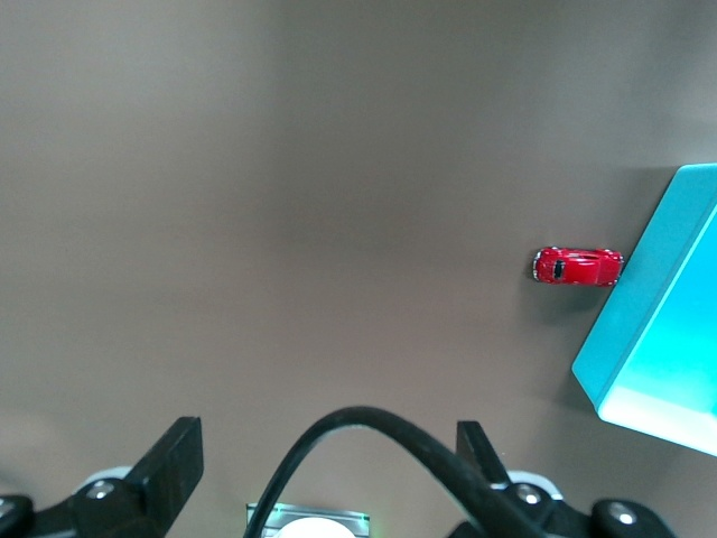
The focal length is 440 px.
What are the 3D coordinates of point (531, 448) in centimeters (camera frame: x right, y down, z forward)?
(25.5, 26.7, 64.5)

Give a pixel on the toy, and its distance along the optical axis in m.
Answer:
(578,267), 0.526 m

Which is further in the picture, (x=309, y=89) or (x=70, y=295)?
(x=70, y=295)

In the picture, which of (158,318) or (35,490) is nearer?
(158,318)

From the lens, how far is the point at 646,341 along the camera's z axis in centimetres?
58.2

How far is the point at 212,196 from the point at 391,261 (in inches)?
9.50

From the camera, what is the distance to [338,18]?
0.479 metres

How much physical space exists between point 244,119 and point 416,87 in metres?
0.205

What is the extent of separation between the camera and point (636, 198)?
0.531 meters

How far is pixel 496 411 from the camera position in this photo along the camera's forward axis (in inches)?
24.69

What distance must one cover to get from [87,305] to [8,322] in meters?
0.122

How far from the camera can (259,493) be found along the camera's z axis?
685 mm

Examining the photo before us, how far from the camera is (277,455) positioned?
0.661 m

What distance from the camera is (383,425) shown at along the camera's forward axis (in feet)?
0.392

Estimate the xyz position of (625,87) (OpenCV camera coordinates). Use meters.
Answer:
(0.303, -0.210, 0.492)

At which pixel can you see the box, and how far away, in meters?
[661,335], 0.579 meters

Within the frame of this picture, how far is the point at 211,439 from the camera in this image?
656mm

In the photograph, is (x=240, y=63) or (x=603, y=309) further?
(x=603, y=309)

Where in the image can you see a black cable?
[373, 418]

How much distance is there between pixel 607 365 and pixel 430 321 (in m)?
0.220
